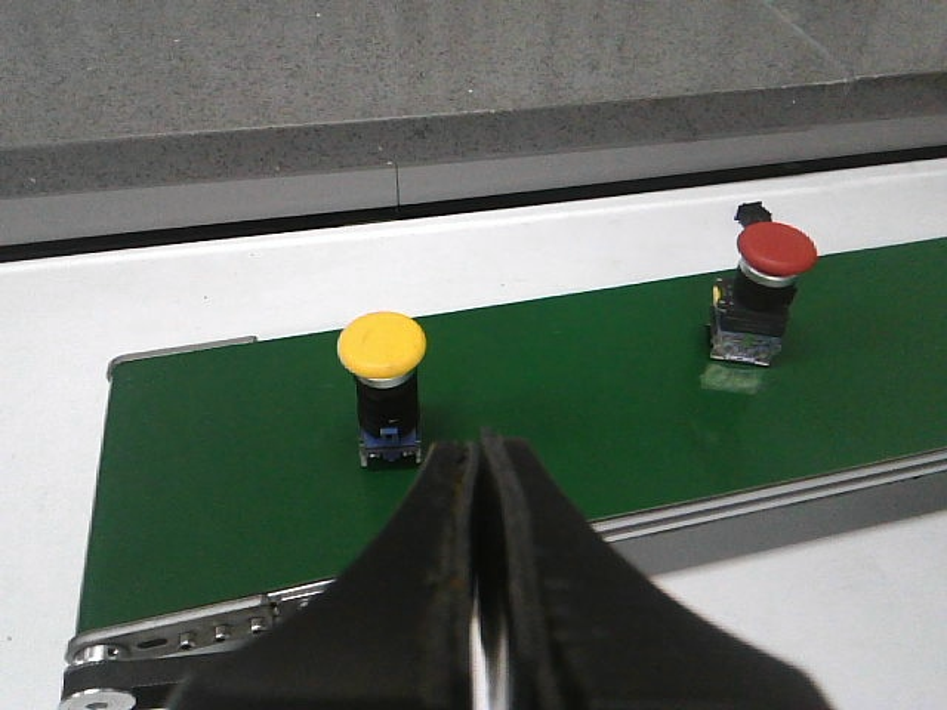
### Which vertical line of a 3x3 composition grid lies closer to the green conveyor belt at pixel [234, 494]: right or left?
Left.

### A crop window is centered on the green conveyor belt at pixel [234, 494]. To re-center it on the yellow button at pixel [382, 343], which way should it slide, left or right?
Right.

